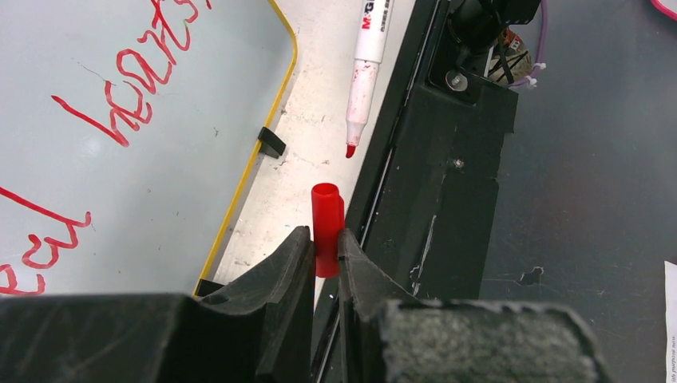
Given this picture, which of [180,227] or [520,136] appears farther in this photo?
[520,136]

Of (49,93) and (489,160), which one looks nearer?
(49,93)

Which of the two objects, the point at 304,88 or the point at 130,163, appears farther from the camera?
the point at 304,88

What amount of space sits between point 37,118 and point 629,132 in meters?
0.640

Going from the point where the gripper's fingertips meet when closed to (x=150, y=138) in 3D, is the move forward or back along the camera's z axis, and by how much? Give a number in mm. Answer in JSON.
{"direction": "forward", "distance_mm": 79}

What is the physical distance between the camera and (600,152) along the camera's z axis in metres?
0.454

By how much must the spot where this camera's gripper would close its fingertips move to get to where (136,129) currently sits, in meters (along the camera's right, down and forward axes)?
(-0.123, -0.059, 0.070)

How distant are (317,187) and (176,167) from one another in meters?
0.155

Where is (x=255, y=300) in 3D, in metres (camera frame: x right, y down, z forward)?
(-0.017, 0.022, 0.073)

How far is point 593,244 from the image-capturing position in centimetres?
41.1

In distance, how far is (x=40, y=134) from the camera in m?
0.177

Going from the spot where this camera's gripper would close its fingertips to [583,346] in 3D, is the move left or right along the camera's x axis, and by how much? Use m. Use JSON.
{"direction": "right", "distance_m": 0.027}

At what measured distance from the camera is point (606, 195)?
0.436 meters

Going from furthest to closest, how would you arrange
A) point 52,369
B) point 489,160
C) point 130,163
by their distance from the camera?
1. point 489,160
2. point 130,163
3. point 52,369

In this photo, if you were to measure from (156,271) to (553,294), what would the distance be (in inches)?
15.67

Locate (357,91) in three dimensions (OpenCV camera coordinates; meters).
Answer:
(0.007, -0.036, 0.119)

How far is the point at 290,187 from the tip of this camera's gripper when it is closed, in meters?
0.198

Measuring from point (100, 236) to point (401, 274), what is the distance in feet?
0.845

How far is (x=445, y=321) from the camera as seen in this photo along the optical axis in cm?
3.2

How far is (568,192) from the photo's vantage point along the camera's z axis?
42.3 centimetres

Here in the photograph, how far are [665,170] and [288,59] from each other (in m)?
0.529

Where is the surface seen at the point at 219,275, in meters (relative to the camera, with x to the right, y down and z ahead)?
(-0.103, 0.071, 0.305)

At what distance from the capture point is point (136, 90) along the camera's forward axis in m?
0.216

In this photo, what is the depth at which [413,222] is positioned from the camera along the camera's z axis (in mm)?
365

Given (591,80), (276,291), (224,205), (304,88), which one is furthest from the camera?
(591,80)

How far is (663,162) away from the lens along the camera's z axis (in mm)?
476

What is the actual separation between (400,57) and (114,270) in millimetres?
368
